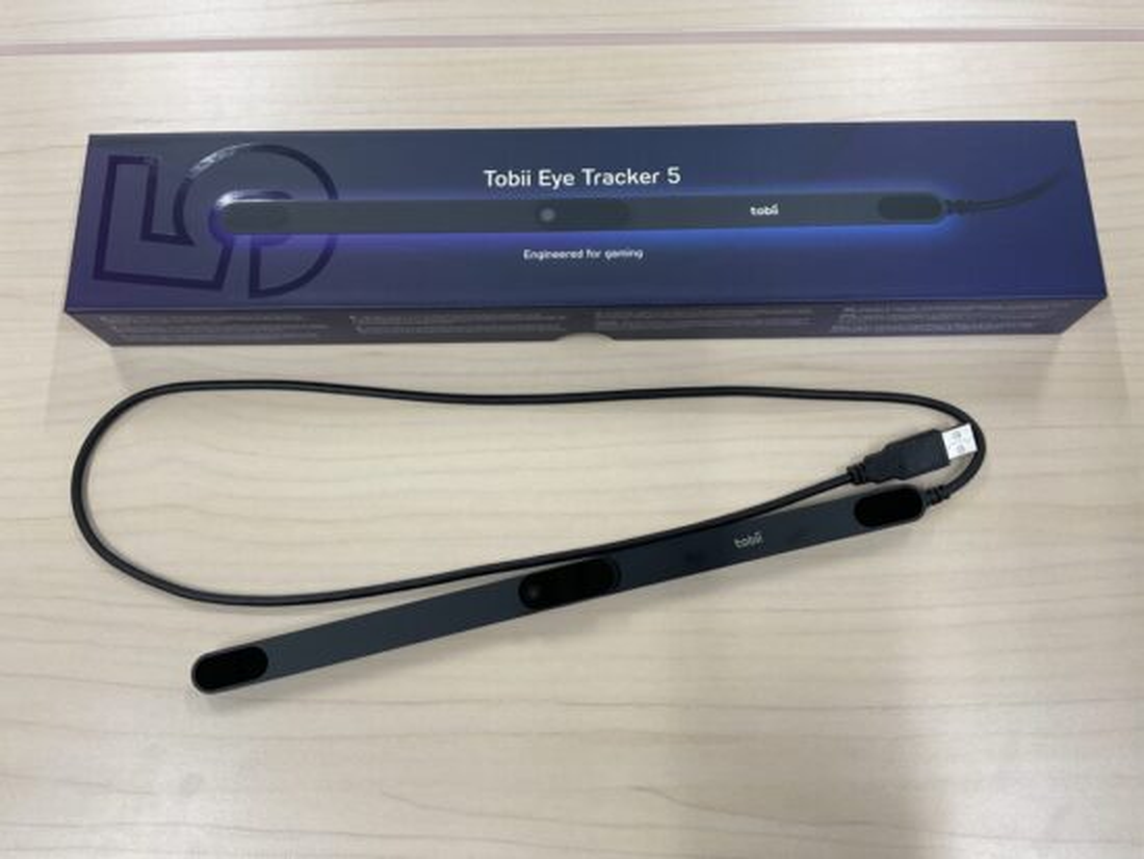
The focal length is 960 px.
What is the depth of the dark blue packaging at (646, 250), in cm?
39.4
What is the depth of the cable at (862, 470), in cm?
37.9
